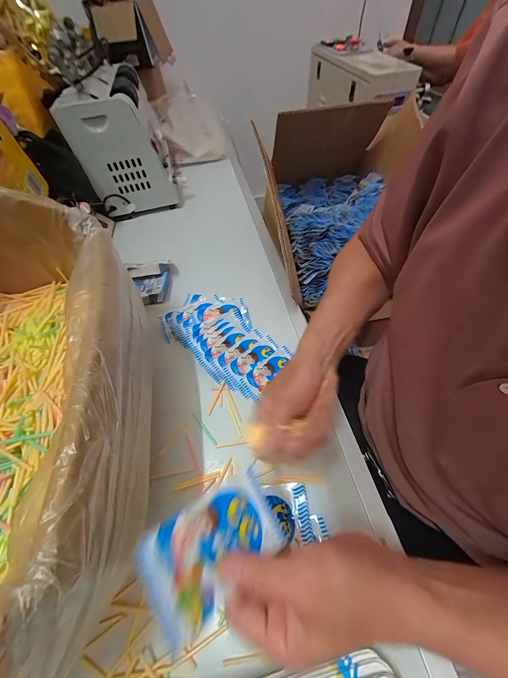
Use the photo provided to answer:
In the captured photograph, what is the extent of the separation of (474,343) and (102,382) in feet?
0.958

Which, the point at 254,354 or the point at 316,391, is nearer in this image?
the point at 316,391

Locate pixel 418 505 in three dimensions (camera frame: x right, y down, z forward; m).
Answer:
(0.189, 0.191, 0.296)

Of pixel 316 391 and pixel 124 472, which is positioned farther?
pixel 316 391

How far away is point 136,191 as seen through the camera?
739 millimetres

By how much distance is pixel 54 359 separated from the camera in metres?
0.323

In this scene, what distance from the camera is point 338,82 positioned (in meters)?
1.086

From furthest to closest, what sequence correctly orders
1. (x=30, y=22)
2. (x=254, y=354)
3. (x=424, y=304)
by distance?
(x=30, y=22)
(x=254, y=354)
(x=424, y=304)

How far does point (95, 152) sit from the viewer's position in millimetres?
639

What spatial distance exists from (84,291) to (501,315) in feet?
1.142

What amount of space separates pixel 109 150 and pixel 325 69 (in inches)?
38.54

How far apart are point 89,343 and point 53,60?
688mm

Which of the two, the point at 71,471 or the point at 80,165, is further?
the point at 80,165

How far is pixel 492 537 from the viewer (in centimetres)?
23.1

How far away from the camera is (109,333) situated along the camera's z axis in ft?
0.837

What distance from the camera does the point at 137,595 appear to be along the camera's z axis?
0.292 m

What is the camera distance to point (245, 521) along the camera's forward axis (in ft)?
0.713

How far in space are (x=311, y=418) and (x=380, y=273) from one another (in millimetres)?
218

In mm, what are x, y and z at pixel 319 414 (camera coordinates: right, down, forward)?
(72, 82, 282)

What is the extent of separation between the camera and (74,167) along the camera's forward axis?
2.043ft

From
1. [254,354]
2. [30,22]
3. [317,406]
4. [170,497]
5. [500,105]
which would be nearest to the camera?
[500,105]

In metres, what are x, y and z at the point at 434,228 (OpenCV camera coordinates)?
(0.148, -0.091, 0.213)
